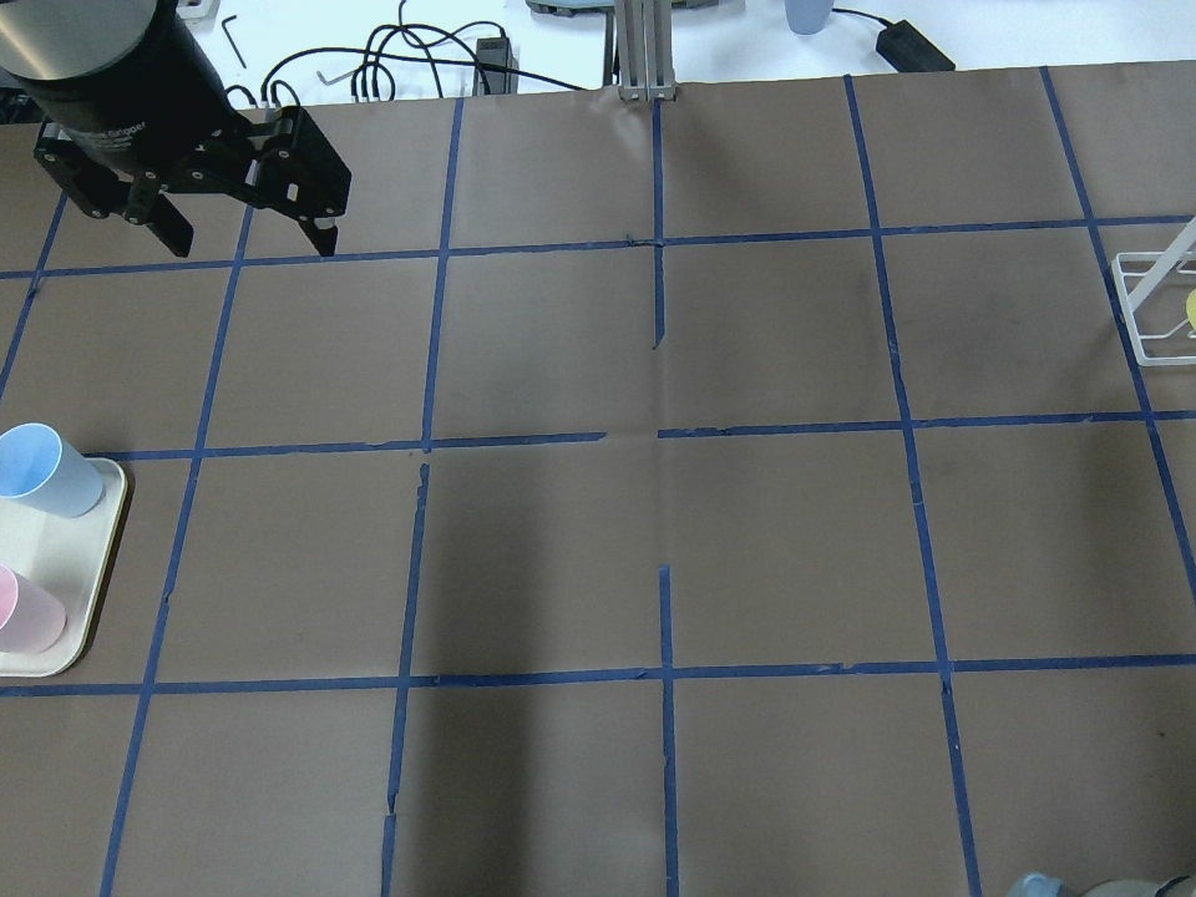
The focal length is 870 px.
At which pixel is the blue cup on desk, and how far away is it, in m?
(804, 16), 1.183 m
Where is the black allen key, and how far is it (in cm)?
(224, 21), 129.3 cm
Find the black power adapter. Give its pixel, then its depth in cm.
(898, 42), 116.2 cm
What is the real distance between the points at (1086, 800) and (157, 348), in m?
1.018
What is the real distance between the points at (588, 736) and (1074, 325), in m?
0.642
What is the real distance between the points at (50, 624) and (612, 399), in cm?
57.2
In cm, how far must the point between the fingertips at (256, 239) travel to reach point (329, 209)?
8.4
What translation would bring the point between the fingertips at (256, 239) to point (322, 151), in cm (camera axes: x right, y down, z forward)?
6.8, -3.0, -7.3
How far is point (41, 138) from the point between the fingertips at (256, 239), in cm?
12.0
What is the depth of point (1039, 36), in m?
1.183
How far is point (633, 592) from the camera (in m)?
0.819
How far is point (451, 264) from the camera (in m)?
0.987
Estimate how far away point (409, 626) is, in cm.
81.5
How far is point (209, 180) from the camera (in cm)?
45.2
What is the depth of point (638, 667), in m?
0.788
